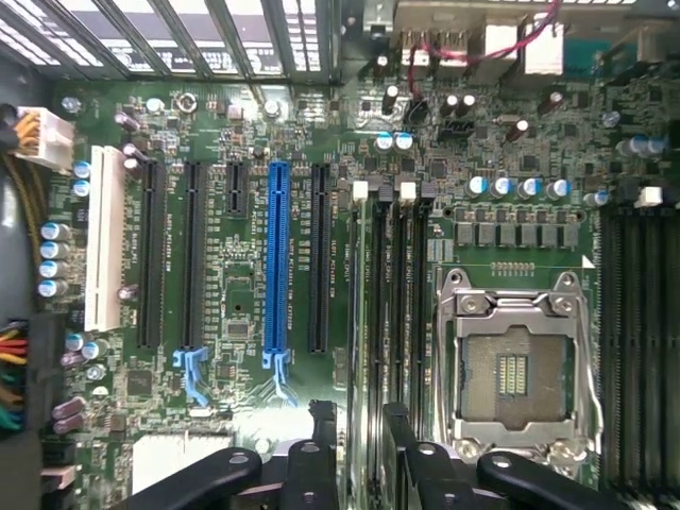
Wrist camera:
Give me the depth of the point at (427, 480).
3.4 in
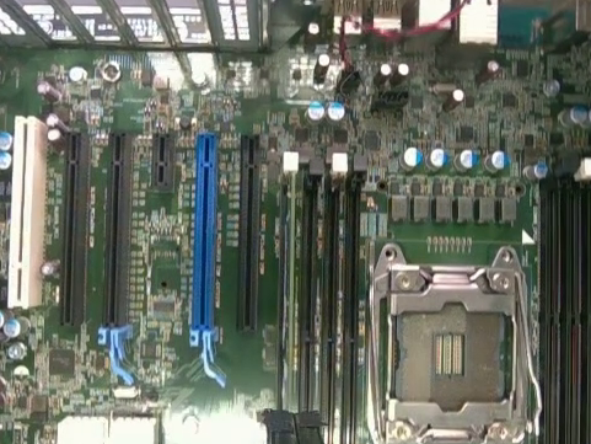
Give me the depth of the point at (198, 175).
8.7 in
